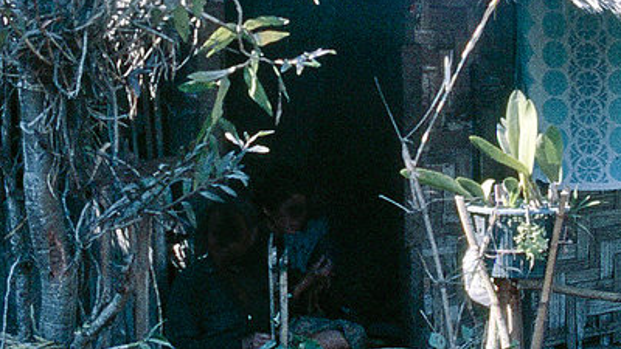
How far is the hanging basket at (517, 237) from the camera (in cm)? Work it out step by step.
Endpoints: (469, 212), (555, 212)
Real span ≈ 24.5 cm
Apparent span = 555 - 469 = 86 px
Focal length ≈ 1390 px
Depth = focal length * real span / apparent span = 1390 * 24.5 / 86 = 396.0 cm
